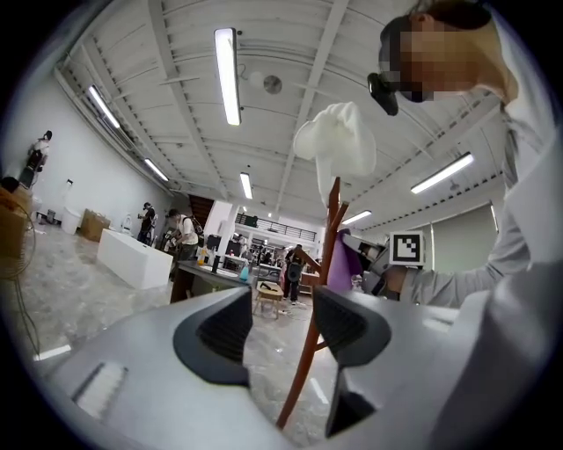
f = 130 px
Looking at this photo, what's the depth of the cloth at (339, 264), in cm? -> 30.6 cm, roughly.
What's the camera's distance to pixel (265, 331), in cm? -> Roughly 150.9 cm from the viewpoint.
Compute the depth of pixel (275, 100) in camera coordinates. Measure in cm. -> Somewhere near 133.2 cm.
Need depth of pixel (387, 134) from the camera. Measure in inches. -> 53.6 in, roughly.
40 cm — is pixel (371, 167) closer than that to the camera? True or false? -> true
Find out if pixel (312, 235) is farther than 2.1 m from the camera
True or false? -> true
